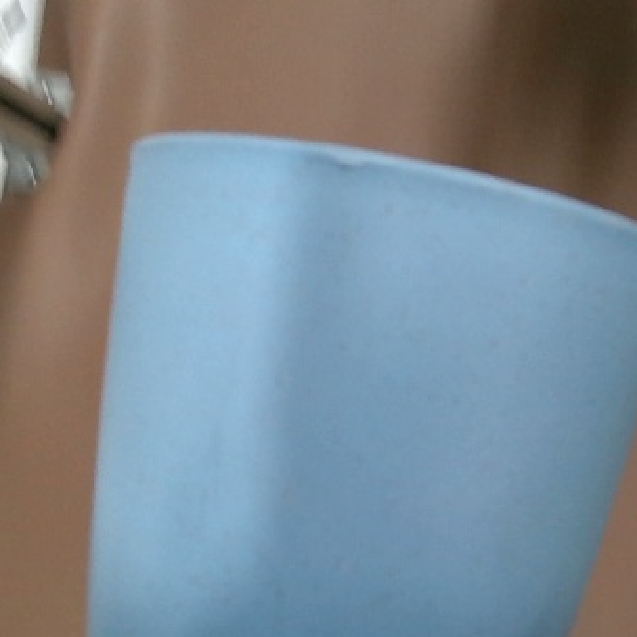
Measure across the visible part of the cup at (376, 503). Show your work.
Actual size ≈ 6.6 cm
Edge pixels: (97, 471), (600, 530)
Size in the image = √((600 − 97)² + (530 − 471)²) = 506 px
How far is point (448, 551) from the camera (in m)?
0.085
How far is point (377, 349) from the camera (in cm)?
7.6
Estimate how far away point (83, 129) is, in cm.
51.8
